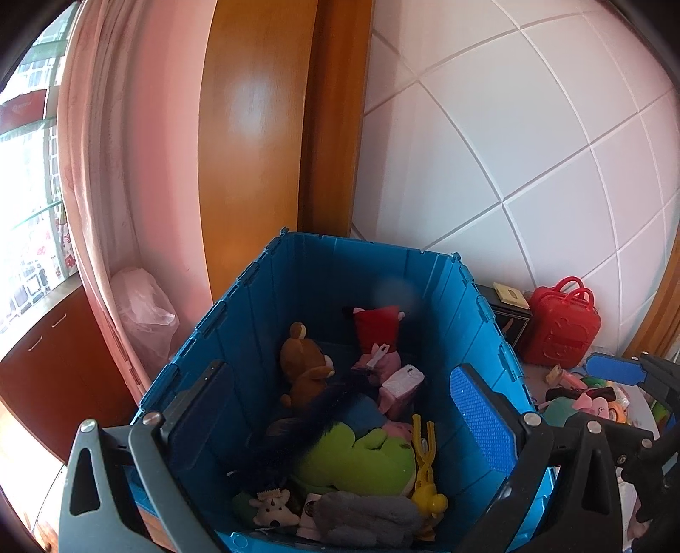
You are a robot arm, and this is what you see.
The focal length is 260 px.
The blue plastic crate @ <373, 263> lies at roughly 58.6 cm from the camera.
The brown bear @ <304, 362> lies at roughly 49.9 cm from the camera.
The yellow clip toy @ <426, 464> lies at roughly 32.6 cm from the camera.
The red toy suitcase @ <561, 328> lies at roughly 56.1 cm from the camera.
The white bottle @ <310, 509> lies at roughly 26.7 cm from the camera.
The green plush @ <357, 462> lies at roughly 32.3 cm from the camera.
